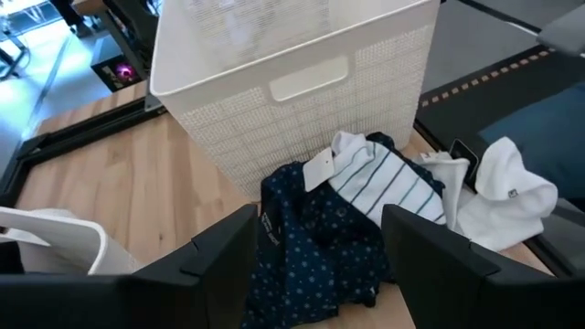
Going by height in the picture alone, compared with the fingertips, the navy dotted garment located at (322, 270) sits lower.
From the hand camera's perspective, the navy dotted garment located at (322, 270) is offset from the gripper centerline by 0.140 m down.
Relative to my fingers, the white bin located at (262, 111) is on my left.
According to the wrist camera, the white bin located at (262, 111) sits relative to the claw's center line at 0.003 m up.
